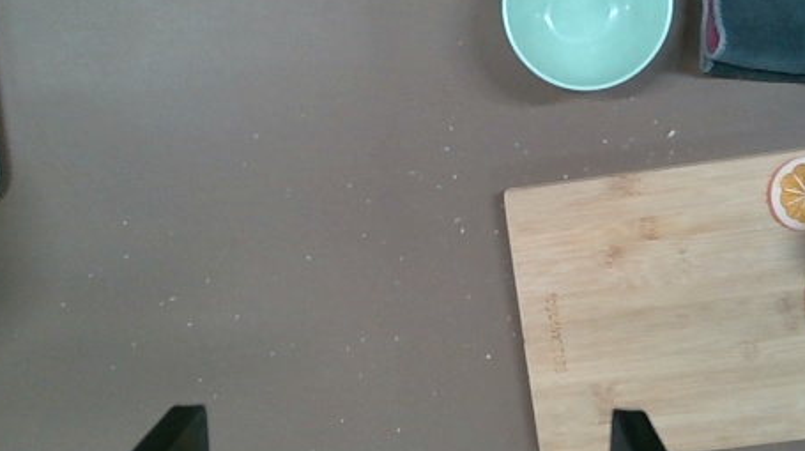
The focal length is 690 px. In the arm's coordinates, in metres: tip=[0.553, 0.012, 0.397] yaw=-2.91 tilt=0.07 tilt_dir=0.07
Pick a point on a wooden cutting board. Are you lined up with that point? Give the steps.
Wooden cutting board: pixel (666, 306)
Going straight down, the gripper lands at: (477, 197)
Offset right in the image ~ 0.151 m
Offset up in the image ~ -0.087 m
Image right, in the arm's axes = (cos(yaw), sin(yaw)) = (cos(-2.91), sin(-2.91)) = (-0.973, -0.230)
Image up, in the arm's axes = (-sin(yaw), cos(yaw)) = (0.230, -0.973)
Move = offset right * image right + offset up * image up = 0.151 * (-0.973, -0.230) + (-0.087) * (0.230, -0.973) = (-0.167, 0.050) m
Target = tip + move = (0.553, 0.012) + (-0.167, 0.050) = (0.386, 0.062) m
Distance to move = sqrt((-0.167)**2 + 0.050**2) = 0.174 m
Lined up (within 0.02 m)? 0.174 >= 0.02, so no
